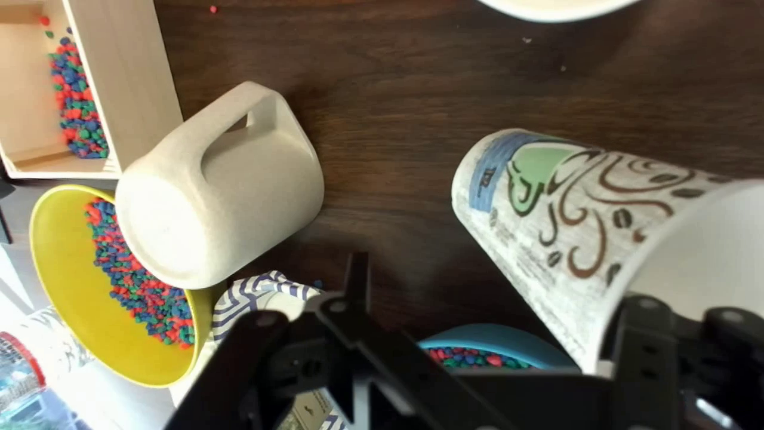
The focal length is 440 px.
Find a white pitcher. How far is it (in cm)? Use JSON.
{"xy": [262, 174], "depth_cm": 25.8}
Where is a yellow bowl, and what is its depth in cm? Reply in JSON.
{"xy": [65, 257], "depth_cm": 38.3}
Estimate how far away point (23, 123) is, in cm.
35.1
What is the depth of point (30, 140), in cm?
35.6
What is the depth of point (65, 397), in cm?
64.0
